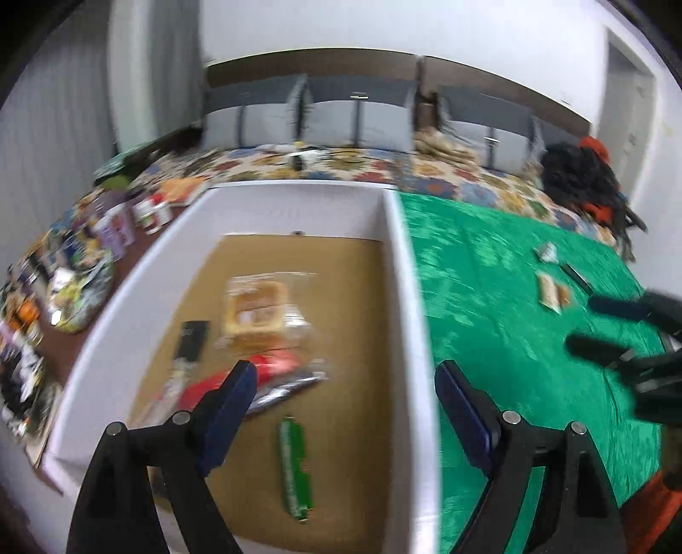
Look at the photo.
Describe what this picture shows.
Two robot grippers reach over a bed where an open box holds several wrapped items, with cushions at the headboard and a cluttered surface to the left.
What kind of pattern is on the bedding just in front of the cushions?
It has a colourful floral pattern.
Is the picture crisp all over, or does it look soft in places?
It looks soft and a little blurry in places, especially towards the edges.
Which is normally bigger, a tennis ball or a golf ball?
A tennis ball is normally bigger than a golf ball.
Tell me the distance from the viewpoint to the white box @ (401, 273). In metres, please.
~0.244 meters
